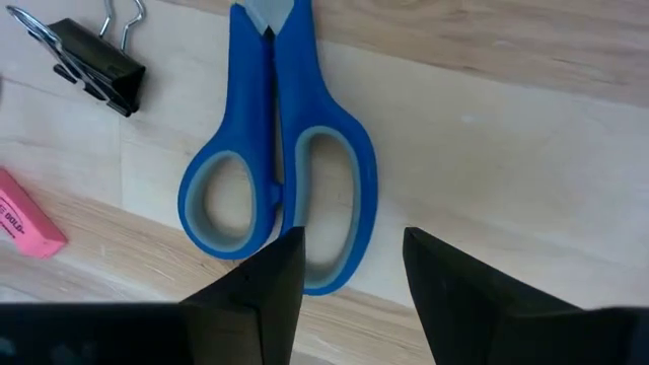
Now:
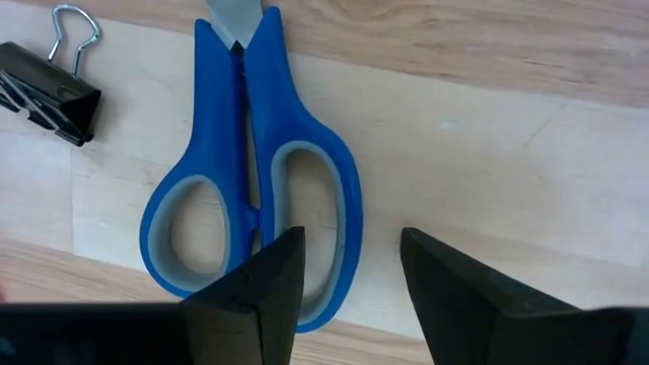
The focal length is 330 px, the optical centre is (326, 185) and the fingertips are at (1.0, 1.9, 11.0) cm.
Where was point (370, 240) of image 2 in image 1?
[383, 220]
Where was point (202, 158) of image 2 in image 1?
[233, 136]
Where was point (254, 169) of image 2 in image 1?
[280, 148]
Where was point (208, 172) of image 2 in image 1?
[238, 149]
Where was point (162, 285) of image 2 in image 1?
[196, 244]
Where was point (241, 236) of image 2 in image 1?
[266, 209]
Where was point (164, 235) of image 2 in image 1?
[199, 202]
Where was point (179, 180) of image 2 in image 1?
[213, 154]
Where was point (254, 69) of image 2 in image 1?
[283, 55]
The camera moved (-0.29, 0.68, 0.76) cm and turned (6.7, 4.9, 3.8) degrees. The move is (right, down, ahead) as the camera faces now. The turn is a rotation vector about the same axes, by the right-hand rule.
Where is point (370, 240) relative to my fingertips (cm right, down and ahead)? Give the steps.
In image 1: (383, 220)
Lens distortion: small
Corrected for the turn = (383, 220) rotated by (-6.7, -4.9, -3.8) degrees = (359, 256)
Shift in y = 256 - 240 = 16 px
Pixels from centre = 256 - 185 = 71 px
Depth = (focal length * move down - pixels from centre * move ahead) / shift = (330 * 0.68 - 71 * 0.76) / 16 = (224.4 - 53.96) / 16 = 170.44 / 16 = 10.7 cm
Right of the camera = (x - centre x) * depth / focal length = (370 - 326) * 10.7 / 330 = 1.4 cm
Down from the camera = (y - centre y) * depth / focal length = (240 - 185) * 10.7 / 330 = 1.8 cm
From the fingertips = (right, down, depth) - fingertips = (1.4, 1.8, 10.7) - (1.0, 1.9, 11.0) = (0.4, -0.1, -0.3) cm
Between the fingers? yes
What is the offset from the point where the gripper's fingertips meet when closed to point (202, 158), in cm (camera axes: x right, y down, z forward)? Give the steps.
In image 1: (233, 136)
Lens distortion: small
Corrected for the turn = (233, 136) rotated by (-6.7, -4.9, -3.8) degrees = (201, 181)
Shift in y = 181 - 158 = 23 px
Pixels from centre = 181 - 185 = -4 px
Depth = (focal length * move down - pixels from centre * move ahead) / shift = (330 * 0.68 - (-4) * 0.76) / 23 = (224.4 - (-3.04)) / 23 = 227.44 / 23 = 9.9 cm
Right of the camera = (x - centre x) * depth / focal length = (202 - 326) * 9.9 / 330 = -3.7 cm
Down from the camera = (y - centre y) * depth / focal length = (158 - 185) * 9.9 / 330 = -0.8 cm
From the fingertips = (right, down, depth) - fingertips = (-3.7, -0.8, 9.9) - (1.0, 1.9, 11.0) = (-4.7, -2.7, -1.1) cm
Between the fingers? no
